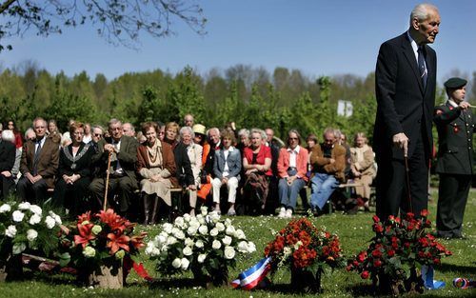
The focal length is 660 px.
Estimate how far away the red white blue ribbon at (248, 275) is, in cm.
572.3
